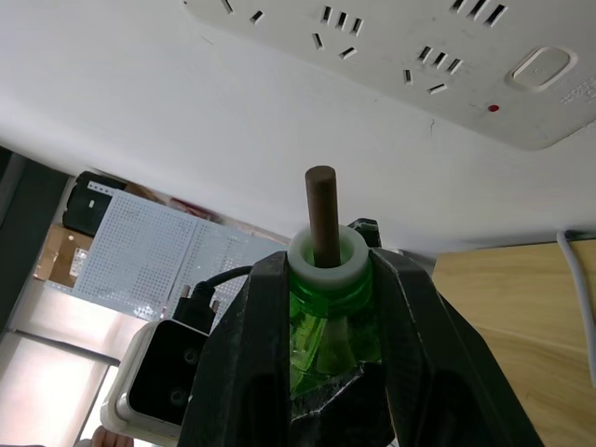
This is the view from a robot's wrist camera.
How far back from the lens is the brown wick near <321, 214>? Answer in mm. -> 85 millimeters
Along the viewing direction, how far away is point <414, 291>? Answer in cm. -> 7.3 centimeters
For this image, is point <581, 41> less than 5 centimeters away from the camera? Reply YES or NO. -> NO
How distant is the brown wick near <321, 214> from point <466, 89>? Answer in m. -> 0.106 meters
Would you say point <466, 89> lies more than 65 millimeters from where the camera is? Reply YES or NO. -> YES
